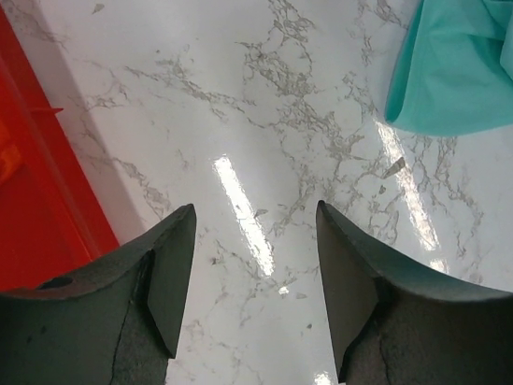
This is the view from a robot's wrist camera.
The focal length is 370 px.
[request] The gripper needs to line up with the fabric located at <473, 70>; what side-to-side move does that take (centimeters)? A rough figure will do.
[reply] right 18
[request] how much further forward from the jaw tips to the fabric located at <473, 70>
(in centimeters) A rough figure will do. Digits only.
[reply] 18
